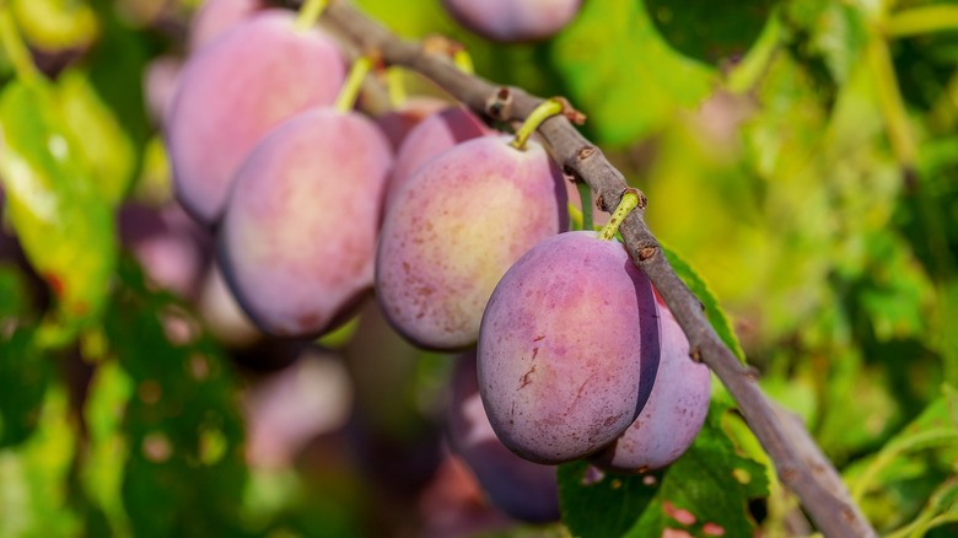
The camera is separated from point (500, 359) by 31 cm.
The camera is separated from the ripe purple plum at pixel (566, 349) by 31 cm.
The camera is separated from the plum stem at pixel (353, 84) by 40 cm.
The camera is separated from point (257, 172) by 39 cm.
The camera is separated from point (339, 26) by 43 cm.
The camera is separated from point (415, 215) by 34 cm.
